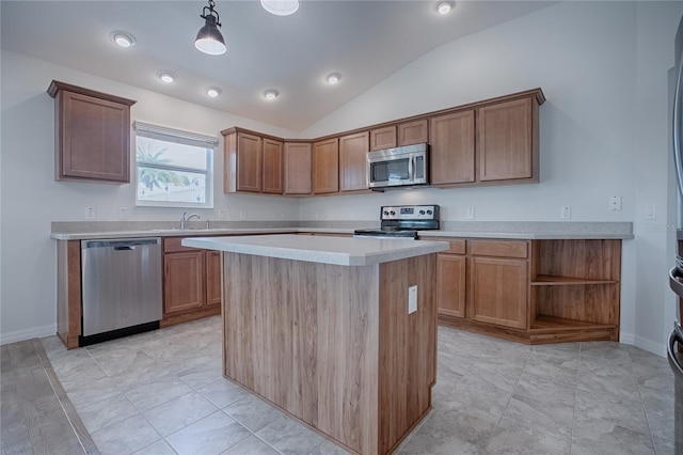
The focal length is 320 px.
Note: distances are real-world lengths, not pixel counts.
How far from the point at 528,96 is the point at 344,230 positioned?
2.59 m

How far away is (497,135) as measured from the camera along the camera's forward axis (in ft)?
10.7

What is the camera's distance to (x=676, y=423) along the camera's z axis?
39.2 inches

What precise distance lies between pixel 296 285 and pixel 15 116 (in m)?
3.24

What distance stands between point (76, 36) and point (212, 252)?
2.34 meters

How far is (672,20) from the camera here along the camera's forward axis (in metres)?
2.62

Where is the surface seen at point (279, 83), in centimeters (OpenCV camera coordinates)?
(-81, -186, 418)

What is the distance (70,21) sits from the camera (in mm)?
2750

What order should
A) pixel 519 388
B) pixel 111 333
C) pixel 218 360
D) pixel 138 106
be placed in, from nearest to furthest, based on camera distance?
pixel 519 388
pixel 218 360
pixel 111 333
pixel 138 106

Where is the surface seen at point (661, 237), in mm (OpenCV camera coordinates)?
(2682, 85, 2703)

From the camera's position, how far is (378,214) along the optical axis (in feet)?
15.0

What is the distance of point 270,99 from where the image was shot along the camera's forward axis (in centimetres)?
449

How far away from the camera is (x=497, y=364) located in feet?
8.10

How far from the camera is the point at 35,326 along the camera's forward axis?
3.04 m

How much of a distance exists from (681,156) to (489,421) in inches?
59.0

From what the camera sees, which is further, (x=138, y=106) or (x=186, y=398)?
(x=138, y=106)

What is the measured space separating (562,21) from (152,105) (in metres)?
4.51

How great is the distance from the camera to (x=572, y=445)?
1.55 m

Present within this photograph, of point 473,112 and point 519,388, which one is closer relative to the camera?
point 519,388

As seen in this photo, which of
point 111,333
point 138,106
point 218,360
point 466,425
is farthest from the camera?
point 138,106

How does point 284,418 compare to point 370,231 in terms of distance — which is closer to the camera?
point 284,418

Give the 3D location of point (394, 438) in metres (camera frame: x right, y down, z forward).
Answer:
(0.25, 1.00, 1.53)

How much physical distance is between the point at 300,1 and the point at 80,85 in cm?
237
